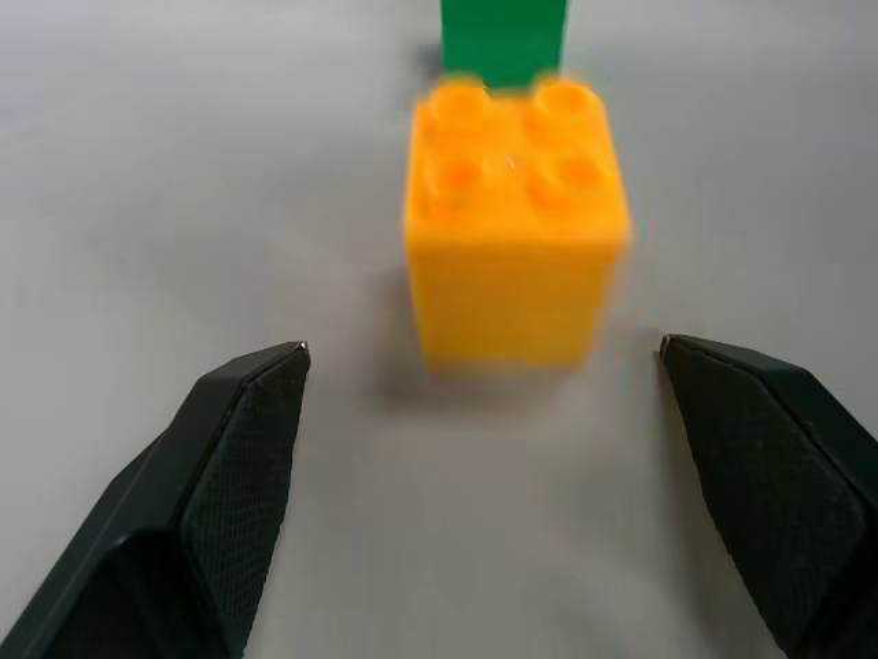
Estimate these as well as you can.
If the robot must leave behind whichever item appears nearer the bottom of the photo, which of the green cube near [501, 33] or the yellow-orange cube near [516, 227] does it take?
The green cube.
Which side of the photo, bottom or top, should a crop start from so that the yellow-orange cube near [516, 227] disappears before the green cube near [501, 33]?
Bottom.
